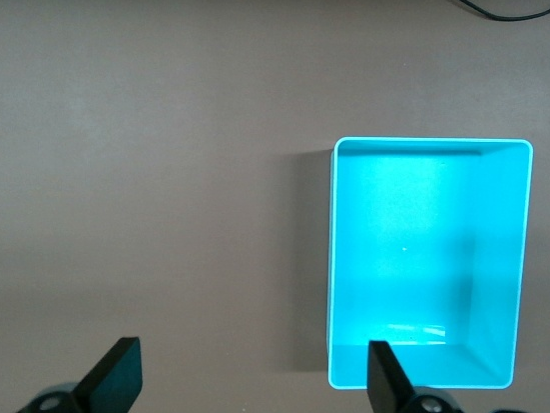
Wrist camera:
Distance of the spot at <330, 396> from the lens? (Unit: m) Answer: The estimated depth of the spot at <330, 396> from the camera is 0.604 metres.
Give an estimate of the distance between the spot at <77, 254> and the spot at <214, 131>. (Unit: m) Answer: Between the spot at <77, 254> and the spot at <214, 131>, the distance is 0.277 metres.
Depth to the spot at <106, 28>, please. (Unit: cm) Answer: The distance between the lens and the spot at <106, 28> is 54.7 centimetres.
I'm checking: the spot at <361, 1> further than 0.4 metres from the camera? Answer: Yes
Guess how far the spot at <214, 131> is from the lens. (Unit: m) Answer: Measured from the camera, the spot at <214, 131> is 0.561 metres away.
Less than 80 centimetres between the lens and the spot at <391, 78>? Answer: Yes
